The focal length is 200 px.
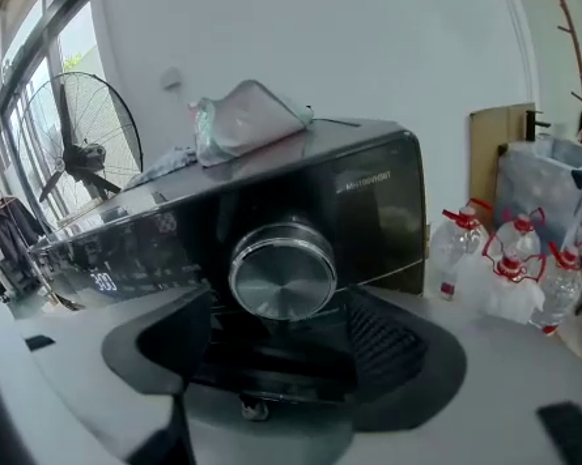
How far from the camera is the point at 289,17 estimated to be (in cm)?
62.2

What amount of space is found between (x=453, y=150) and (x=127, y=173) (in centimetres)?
207.5

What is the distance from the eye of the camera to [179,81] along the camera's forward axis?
76.8 cm

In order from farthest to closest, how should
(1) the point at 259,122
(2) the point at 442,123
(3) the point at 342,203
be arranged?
(2) the point at 442,123 > (1) the point at 259,122 > (3) the point at 342,203

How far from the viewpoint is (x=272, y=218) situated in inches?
4.86

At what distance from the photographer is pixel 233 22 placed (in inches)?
24.36

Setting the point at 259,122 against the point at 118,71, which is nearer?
the point at 259,122

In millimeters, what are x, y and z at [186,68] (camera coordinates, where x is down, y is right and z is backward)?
(-852, -552, -732)

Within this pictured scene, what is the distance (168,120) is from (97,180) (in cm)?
51.2

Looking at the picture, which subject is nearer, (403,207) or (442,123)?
(403,207)

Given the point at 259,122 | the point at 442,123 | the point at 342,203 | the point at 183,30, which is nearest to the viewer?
the point at 342,203

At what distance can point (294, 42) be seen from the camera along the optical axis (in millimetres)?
700

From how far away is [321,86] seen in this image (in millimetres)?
832

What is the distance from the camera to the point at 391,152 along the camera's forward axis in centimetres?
11.4

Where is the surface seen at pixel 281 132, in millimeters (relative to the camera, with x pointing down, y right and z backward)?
(-143, -12, -259)

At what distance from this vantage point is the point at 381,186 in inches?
4.83

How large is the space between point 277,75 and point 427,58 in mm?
865

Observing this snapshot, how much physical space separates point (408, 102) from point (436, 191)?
0.621 metres

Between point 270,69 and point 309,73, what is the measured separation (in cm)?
20.3

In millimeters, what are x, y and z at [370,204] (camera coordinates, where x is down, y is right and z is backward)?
(-18, 53, -127)

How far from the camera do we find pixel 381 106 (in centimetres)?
88.7

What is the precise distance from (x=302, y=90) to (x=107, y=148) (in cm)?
117.8

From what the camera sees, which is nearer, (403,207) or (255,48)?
(403,207)
